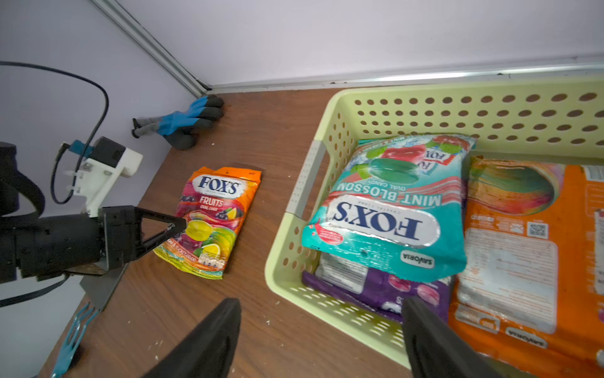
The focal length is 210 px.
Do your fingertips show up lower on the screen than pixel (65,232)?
yes
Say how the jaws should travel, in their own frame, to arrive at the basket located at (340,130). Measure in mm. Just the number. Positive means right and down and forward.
[37, -32, 201]
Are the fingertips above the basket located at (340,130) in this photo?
no
